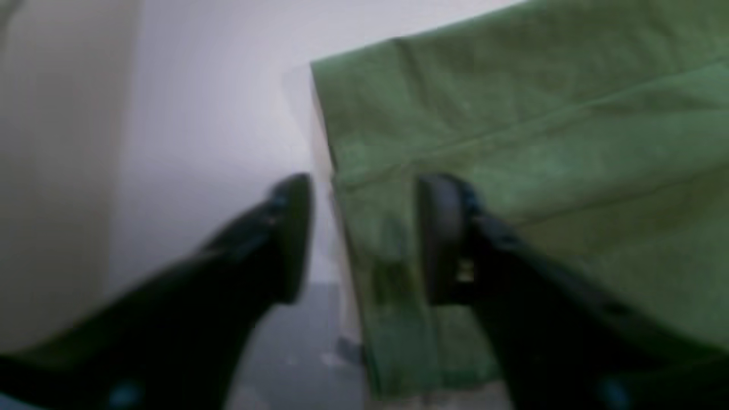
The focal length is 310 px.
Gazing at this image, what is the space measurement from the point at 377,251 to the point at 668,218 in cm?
14.3

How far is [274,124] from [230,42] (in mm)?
56

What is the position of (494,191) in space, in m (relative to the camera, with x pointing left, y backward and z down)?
(-0.063, -0.157, -0.008)

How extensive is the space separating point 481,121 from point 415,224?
0.206ft

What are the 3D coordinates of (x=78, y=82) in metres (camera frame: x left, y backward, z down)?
(0.194, -0.202, -0.084)

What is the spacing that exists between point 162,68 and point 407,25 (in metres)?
0.151

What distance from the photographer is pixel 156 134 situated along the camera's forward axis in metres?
0.194

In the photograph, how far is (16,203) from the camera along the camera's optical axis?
21.8 cm

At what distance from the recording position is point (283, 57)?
0.574 feet

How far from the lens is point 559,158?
15.3cm

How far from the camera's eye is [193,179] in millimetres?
191

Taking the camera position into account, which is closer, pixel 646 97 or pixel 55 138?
pixel 646 97

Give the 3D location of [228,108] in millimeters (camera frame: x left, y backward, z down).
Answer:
(84, -183, -59)

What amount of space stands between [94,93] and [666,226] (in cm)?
34.0

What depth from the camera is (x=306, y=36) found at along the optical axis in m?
0.172

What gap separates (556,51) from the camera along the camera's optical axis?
15.3cm

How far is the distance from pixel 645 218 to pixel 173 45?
27.9cm

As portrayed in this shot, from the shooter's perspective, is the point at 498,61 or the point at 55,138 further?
the point at 55,138

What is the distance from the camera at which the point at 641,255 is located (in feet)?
0.494

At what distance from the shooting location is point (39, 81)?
207 millimetres
